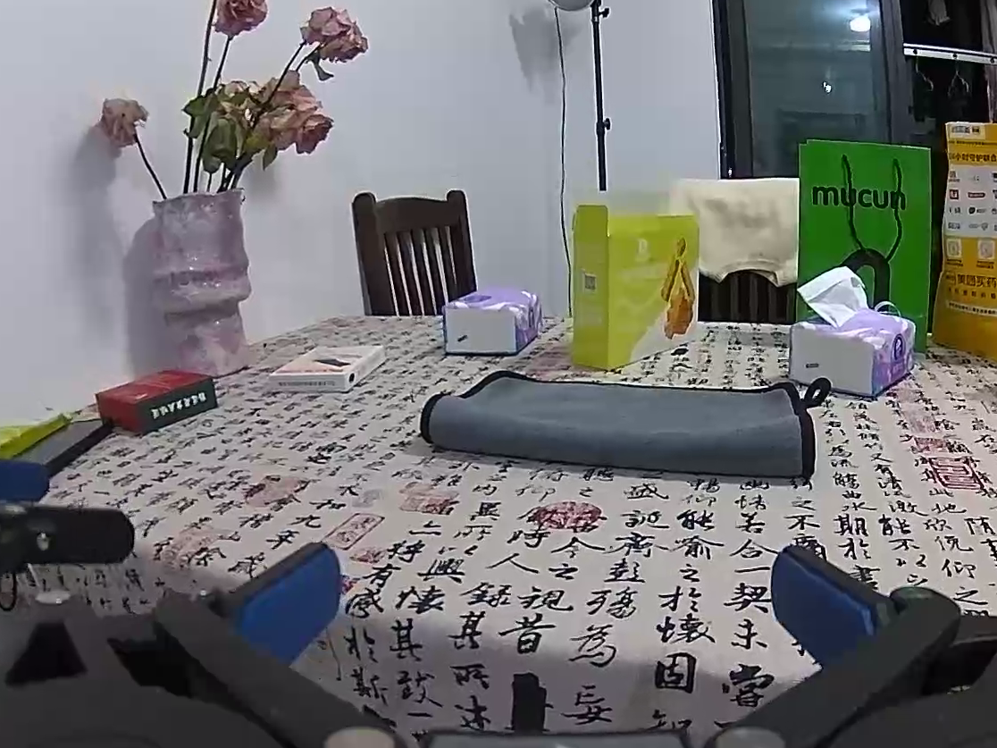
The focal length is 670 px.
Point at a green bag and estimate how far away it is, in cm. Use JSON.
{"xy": [867, 214], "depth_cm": 75.9}
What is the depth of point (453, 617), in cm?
30.3
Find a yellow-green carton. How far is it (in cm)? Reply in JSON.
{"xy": [633, 255], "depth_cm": 73.7}
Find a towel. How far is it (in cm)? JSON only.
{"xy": [747, 218], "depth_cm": 161.7}
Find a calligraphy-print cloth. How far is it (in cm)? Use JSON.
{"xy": [583, 598], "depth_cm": 31.9}
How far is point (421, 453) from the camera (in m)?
0.519
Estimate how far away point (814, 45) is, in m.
2.031
